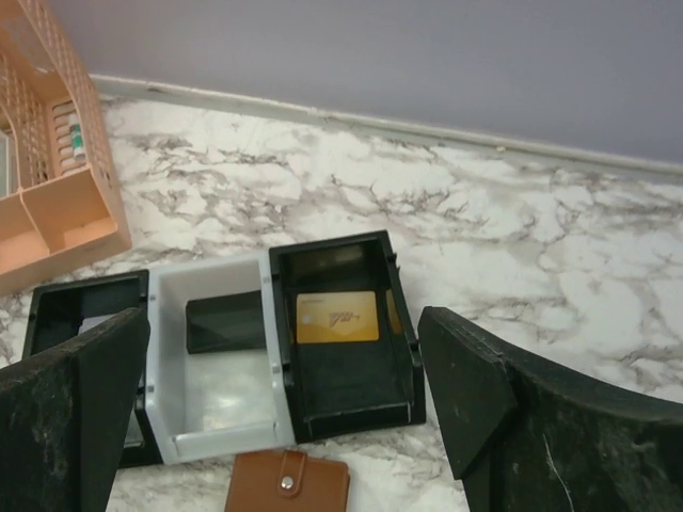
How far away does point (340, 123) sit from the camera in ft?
2.115

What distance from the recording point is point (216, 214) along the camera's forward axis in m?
0.573

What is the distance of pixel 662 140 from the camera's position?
0.572 meters

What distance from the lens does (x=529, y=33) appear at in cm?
50.1

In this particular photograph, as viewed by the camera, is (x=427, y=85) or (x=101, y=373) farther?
(x=427, y=85)

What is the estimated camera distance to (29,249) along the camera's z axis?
0.530 meters

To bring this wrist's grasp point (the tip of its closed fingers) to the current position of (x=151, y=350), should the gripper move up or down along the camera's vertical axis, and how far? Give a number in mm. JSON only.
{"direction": "down", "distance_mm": 67}

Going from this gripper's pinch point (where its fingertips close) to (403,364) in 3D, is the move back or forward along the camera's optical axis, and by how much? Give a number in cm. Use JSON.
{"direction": "forward", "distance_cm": 28.0}

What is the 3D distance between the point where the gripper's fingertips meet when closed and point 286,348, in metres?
0.266

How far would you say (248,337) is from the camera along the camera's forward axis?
47.7cm

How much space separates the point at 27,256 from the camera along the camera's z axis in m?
0.527

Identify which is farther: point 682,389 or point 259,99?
point 259,99

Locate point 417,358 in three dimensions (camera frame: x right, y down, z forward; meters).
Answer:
(0.064, 0.088, 0.400)

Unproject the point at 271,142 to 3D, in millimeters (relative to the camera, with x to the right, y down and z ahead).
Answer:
(-97, -156, 630)

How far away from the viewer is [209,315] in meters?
0.488

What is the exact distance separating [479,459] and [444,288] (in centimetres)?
42.2

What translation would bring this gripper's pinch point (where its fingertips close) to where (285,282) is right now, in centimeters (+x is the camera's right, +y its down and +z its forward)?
(-3.8, 0.7, 31.0)

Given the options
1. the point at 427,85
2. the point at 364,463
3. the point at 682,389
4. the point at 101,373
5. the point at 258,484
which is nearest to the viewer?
the point at 101,373

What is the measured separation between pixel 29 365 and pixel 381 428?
0.370m

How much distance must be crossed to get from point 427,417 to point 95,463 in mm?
389

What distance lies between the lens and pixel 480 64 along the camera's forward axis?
1.792 feet

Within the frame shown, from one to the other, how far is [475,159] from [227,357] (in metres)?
0.393

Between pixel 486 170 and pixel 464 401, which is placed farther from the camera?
pixel 486 170

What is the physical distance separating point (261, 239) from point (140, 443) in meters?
0.257

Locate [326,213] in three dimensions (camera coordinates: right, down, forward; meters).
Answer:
(-0.020, -0.052, 0.571)

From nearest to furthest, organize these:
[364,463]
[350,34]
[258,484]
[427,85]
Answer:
[258,484] < [364,463] < [350,34] < [427,85]

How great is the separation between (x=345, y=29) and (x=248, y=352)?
0.390 m
